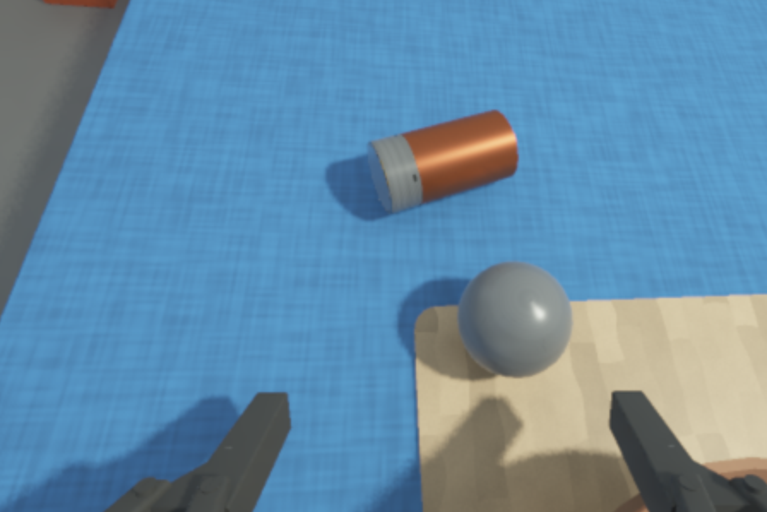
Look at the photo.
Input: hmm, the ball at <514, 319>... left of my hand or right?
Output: I'm going with right.
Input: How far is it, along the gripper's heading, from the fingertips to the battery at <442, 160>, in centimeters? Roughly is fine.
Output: Roughly 7 cm.
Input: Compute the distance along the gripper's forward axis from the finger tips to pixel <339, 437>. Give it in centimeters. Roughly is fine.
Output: Roughly 2 cm ahead of the tips.
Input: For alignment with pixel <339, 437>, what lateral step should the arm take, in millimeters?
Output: 40 mm to the left, roughly.
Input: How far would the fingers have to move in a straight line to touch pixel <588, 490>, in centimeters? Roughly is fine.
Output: That's about 7 cm.
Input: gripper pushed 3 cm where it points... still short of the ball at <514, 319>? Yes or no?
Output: no
